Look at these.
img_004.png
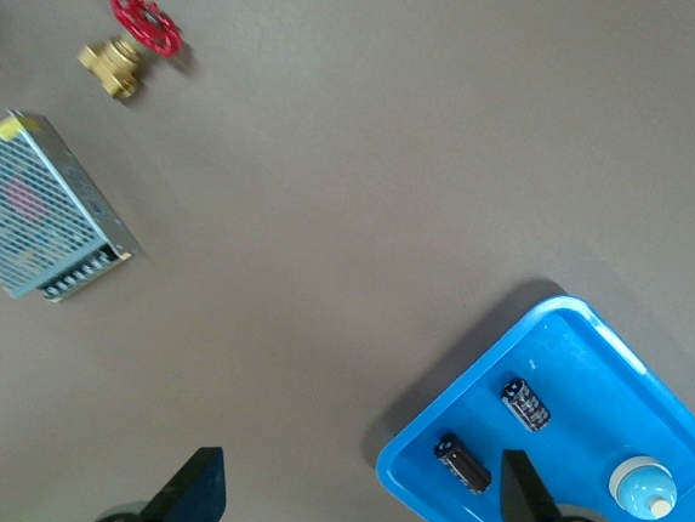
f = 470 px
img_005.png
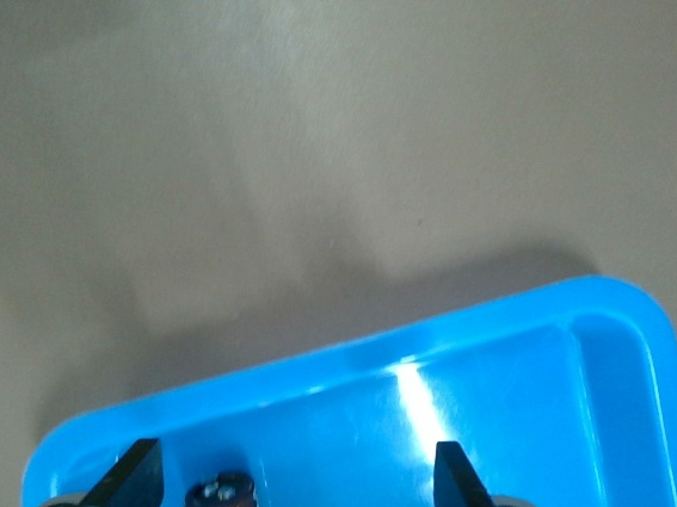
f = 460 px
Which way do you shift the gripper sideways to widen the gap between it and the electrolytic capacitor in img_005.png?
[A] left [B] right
[B]
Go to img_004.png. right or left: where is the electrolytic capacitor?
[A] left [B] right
[B]
